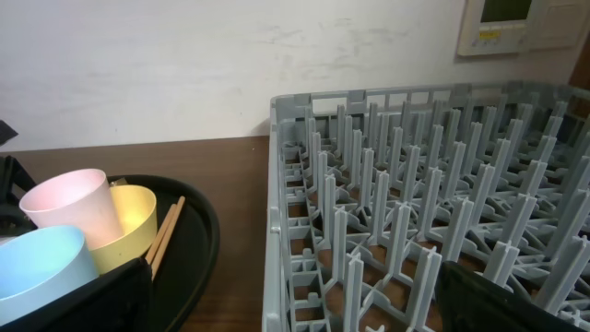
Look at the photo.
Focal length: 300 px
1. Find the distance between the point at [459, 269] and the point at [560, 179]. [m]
About 0.464 meters
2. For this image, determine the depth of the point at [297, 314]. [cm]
About 25.1 centimeters
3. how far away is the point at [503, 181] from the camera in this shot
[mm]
About 412 millimeters
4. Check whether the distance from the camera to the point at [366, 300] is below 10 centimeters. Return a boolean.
False
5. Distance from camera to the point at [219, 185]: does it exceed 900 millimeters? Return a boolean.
False
